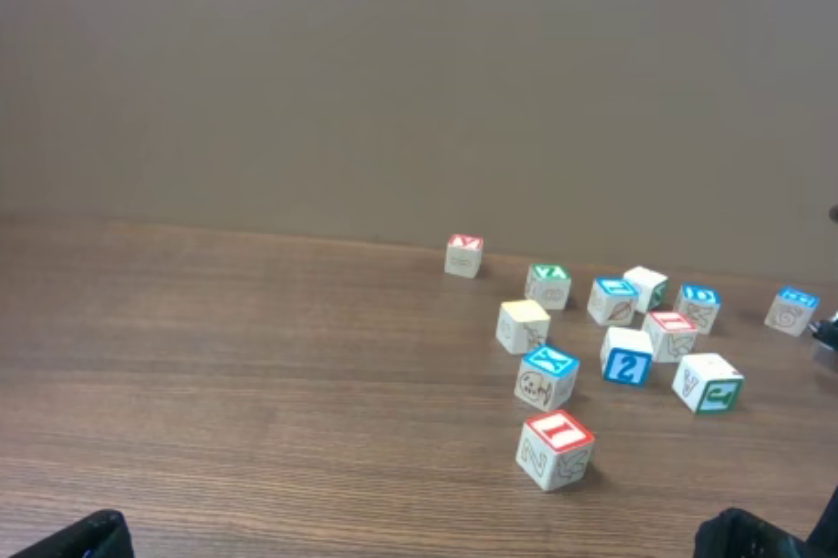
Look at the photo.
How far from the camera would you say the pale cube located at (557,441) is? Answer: 33.0 centimeters
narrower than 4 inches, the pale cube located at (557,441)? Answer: yep
